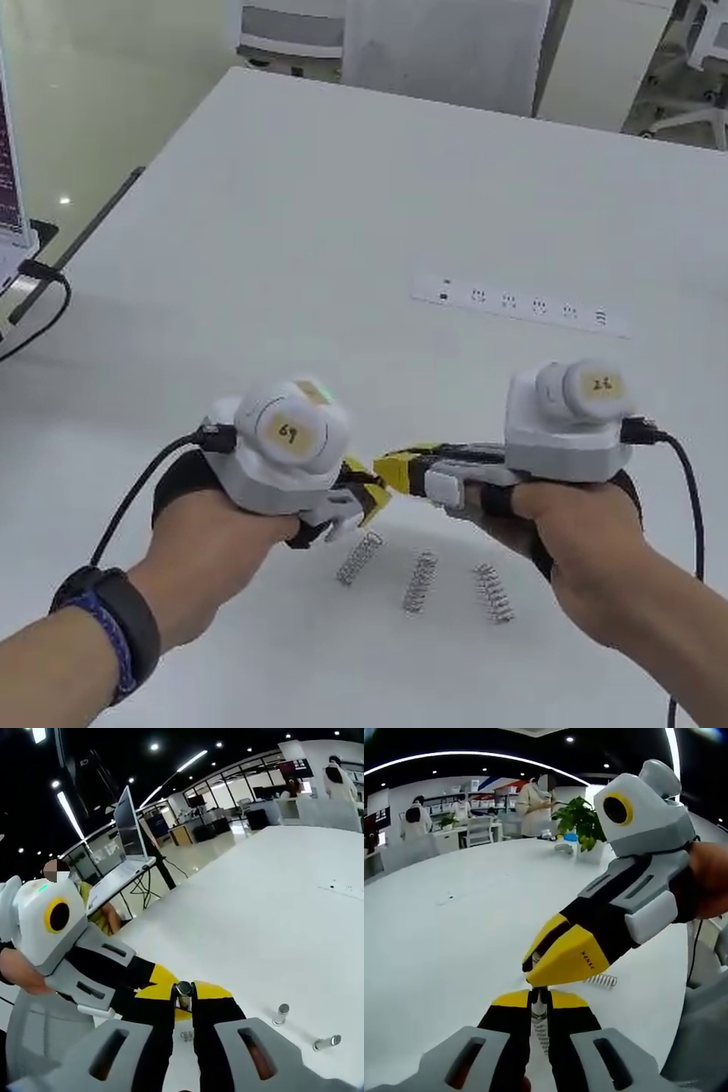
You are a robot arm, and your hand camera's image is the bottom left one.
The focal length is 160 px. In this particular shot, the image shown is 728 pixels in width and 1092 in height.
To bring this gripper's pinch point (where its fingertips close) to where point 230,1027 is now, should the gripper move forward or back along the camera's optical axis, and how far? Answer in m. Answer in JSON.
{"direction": "back", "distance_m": 0.072}

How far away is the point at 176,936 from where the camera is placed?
373mm

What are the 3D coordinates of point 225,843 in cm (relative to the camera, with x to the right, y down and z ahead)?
(103.6, -160.0, 349.6)

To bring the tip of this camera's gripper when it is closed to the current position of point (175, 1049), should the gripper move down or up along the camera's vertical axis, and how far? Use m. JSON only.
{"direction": "down", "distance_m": 0.131}

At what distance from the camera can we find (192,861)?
326.0cm

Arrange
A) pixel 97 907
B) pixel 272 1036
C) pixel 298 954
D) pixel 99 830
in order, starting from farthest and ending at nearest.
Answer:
pixel 99 830, pixel 97 907, pixel 298 954, pixel 272 1036

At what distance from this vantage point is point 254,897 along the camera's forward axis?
0.361m

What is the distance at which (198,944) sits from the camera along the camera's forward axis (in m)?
0.319

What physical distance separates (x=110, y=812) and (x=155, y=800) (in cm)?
172.1

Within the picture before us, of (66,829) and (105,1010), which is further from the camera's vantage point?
(66,829)

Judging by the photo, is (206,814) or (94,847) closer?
(206,814)

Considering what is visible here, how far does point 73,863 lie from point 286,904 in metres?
6.321

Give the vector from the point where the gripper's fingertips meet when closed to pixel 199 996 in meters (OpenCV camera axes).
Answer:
(0.007, -0.014, -0.040)

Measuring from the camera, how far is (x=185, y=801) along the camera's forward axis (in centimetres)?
506.7

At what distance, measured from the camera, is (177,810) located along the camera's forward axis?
204.73 inches

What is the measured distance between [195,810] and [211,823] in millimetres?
732

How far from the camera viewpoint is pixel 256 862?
19.56 inches

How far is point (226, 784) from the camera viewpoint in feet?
13.709

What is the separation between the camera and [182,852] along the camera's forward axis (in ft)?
14.180

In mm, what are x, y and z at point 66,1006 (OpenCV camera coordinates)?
(-267, 223, 250)

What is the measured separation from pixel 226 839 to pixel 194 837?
3.583 ft

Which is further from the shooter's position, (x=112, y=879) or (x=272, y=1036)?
(x=112, y=879)

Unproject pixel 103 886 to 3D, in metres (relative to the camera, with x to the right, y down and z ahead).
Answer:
(-0.284, -0.085, 0.530)

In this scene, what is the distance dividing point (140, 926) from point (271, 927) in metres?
0.366

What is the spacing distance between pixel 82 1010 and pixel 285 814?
2.266 metres

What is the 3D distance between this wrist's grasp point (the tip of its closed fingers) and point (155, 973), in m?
0.029

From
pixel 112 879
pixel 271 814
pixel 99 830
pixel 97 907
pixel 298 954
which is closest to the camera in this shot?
pixel 298 954
